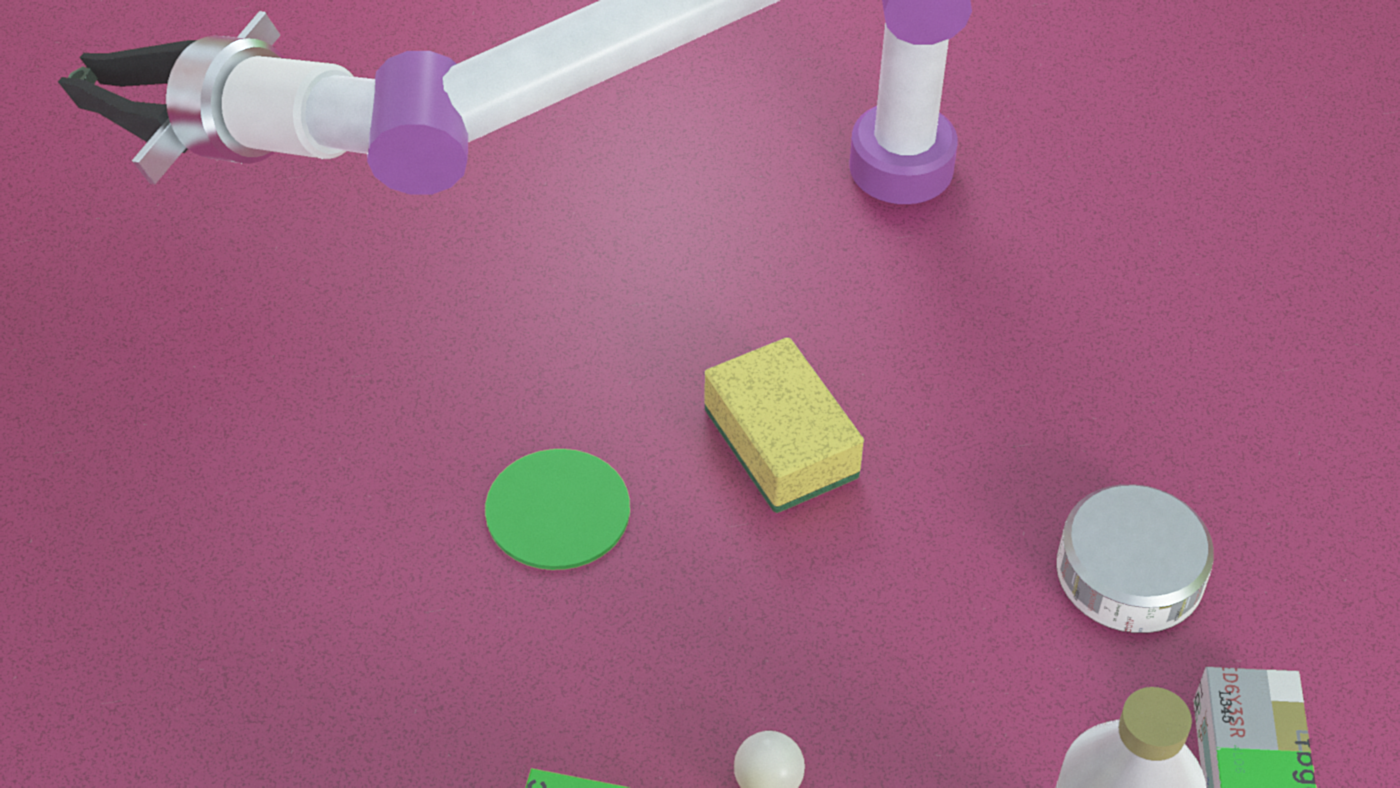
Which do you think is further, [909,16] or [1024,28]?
[1024,28]

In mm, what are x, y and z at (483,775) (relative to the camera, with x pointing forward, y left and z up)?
(1118, 117, -206)

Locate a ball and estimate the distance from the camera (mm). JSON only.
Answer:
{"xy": [769, 762], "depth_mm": 1084}

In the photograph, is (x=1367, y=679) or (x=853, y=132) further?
(x=853, y=132)

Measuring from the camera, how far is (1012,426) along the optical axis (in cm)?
127.1

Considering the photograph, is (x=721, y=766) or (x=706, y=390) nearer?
(x=721, y=766)

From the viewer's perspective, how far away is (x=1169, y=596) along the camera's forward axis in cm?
115.3

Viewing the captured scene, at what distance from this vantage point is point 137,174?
140.3 cm

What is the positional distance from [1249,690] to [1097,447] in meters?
0.20

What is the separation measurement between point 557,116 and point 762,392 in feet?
1.02

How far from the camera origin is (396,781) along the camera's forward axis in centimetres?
111.5

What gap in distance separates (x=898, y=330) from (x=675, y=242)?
16.1 cm

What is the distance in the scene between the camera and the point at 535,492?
4.043 feet

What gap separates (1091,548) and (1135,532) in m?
0.03

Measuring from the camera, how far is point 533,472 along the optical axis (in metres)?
1.24

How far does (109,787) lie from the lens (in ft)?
3.65

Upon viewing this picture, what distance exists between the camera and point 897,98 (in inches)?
52.53

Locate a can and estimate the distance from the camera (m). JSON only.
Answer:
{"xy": [1134, 558], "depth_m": 1.168}

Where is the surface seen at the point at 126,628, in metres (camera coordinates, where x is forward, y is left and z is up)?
(1.175, 0.325, -0.133)
